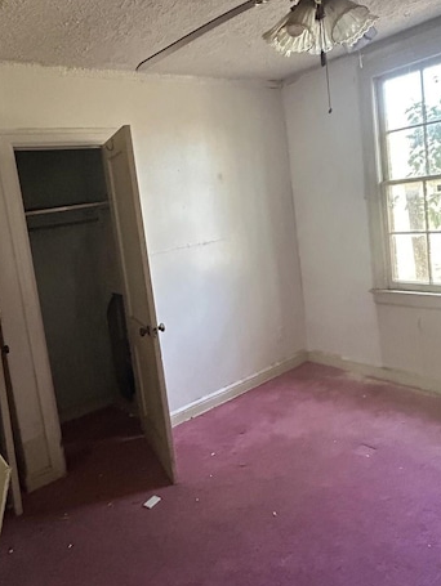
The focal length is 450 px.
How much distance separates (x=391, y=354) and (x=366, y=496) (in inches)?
59.2

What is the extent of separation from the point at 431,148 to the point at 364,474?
220cm

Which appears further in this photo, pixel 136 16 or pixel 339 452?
pixel 339 452

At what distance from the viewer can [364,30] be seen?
4.81 feet

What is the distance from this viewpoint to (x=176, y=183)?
3256mm

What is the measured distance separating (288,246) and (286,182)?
0.58m

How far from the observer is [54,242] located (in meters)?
3.58

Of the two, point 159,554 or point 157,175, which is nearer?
point 159,554

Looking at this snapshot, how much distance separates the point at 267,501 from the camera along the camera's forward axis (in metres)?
2.51

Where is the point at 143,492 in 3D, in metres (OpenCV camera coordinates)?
(-0.46, 1.13, 2.64)

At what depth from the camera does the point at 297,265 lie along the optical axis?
4209mm

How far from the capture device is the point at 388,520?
7.65 feet

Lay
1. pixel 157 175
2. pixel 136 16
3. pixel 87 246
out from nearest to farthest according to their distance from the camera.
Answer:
pixel 136 16 → pixel 157 175 → pixel 87 246

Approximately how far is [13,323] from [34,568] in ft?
4.11

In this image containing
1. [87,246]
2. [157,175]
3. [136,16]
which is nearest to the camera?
[136,16]

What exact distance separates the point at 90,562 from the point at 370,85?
352 cm

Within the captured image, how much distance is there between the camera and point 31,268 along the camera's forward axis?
261 cm

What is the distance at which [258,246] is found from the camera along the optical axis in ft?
12.7

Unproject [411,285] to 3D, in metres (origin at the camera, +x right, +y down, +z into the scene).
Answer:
(1.41, -0.08, 3.58)

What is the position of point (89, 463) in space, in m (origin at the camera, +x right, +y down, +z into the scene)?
(-0.88, 1.11, 2.97)

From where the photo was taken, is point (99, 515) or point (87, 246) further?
point (87, 246)

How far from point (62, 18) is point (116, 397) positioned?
3.00 metres

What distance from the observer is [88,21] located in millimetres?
2068
